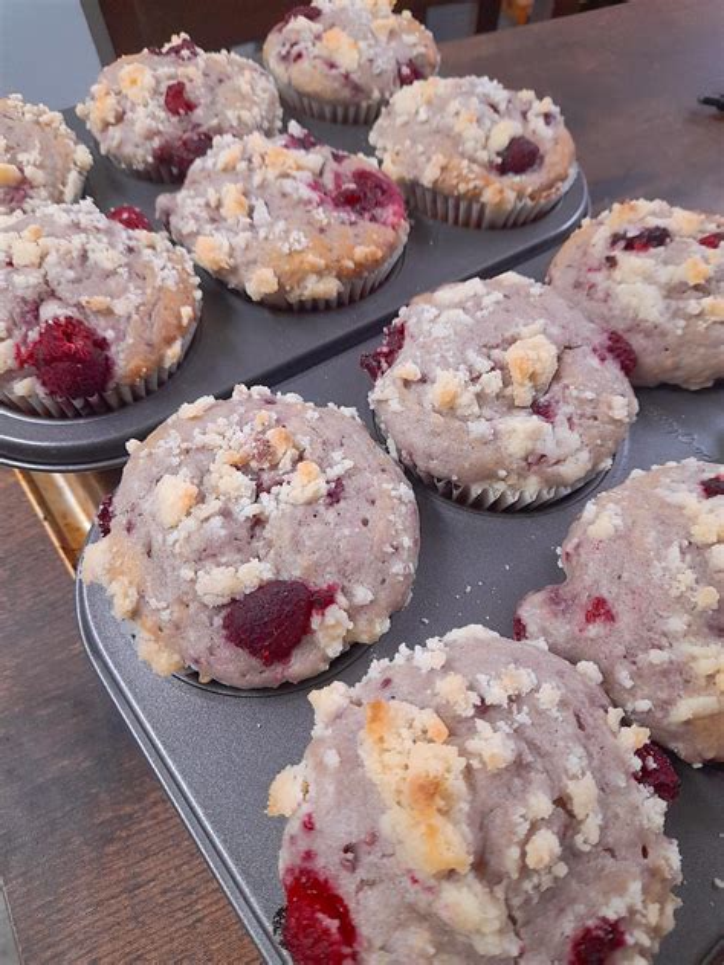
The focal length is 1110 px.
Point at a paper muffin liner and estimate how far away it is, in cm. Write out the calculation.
Location: (480, 208)
Opposite edges: (413, 206), (556, 203)
Size in pixels = sqrt((556 - 413)^2 + (206 - 203)^2) = 143 px
Real size: about 5.2 cm
Depth = focal length * real size / size in pixels = 1110 * 5.2 / 143 = 40.4 cm
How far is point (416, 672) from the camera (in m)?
0.271
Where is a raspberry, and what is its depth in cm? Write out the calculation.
Location: (274, 619)
Opposite edges: (229, 642), (335, 588)
Size in pixels = sqrt((335 - 229)^2 + (642 - 588)^2) = 119 px
Real size: about 3.1 cm
Depth = focal length * real size / size in pixels = 1110 * 3.1 / 119 = 28.9 cm
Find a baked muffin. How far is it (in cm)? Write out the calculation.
Location: (257, 541)
Opposite edges: (83, 577), (416, 507)
Size in pixels = sqrt((416 - 83)^2 + (577 - 507)^2) = 340 px
Real size: about 9.1 cm
Depth = focal length * real size / size in pixels = 1110 * 9.1 / 340 = 29.7 cm
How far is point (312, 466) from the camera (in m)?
0.303
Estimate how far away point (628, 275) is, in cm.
34.6
